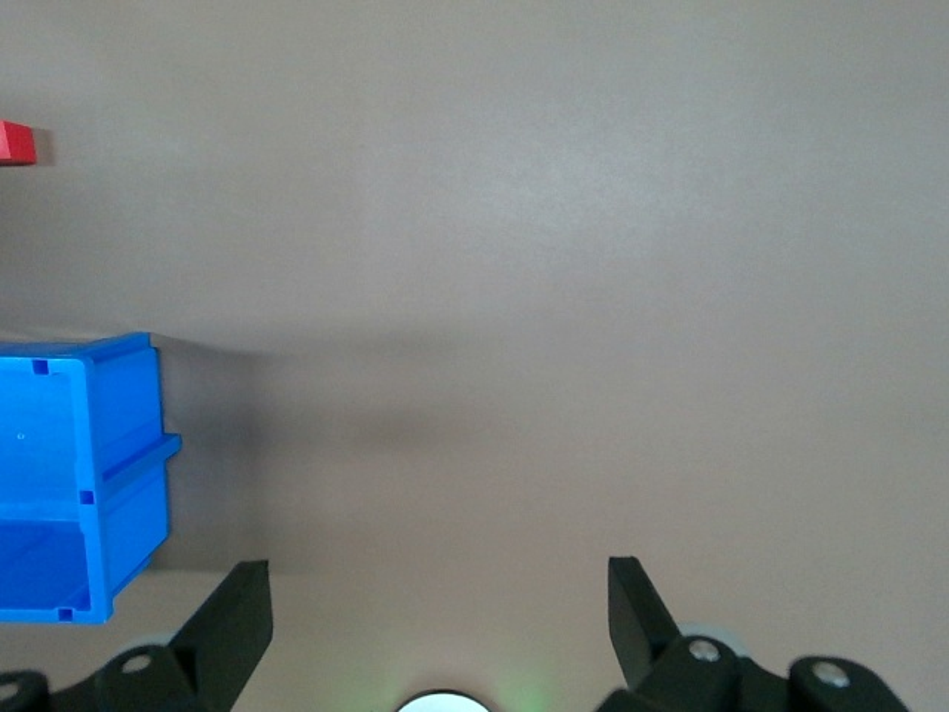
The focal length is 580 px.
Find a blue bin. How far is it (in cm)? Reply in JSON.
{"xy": [86, 445], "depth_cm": 48.2}
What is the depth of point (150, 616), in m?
0.685
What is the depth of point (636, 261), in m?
0.607
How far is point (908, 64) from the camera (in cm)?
57.0
